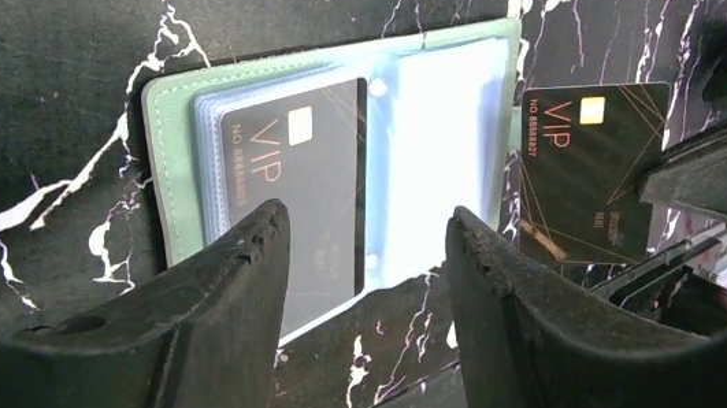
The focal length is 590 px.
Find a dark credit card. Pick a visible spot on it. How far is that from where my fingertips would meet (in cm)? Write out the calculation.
Where the fingertips would meet: at (364, 209), depth ≈ 14.9 cm
Dark credit card: at (592, 126), depth ≈ 22.8 cm
Forward = object depth - fingertip depth = 22.8 - 14.9 = 7.9 cm
Right of the fingertips ≈ 8.7 cm
Down from the fingertips ≈ -2.2 cm
Straight-line distance = √(forward² + right² + down²) = √(7.9² + 8.7² + (-2.2)²) = 12.0 cm
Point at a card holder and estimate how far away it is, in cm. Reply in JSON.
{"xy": [430, 78], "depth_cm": 21.4}
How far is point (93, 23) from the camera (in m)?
0.144
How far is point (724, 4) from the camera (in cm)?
39.6
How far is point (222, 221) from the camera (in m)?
0.170
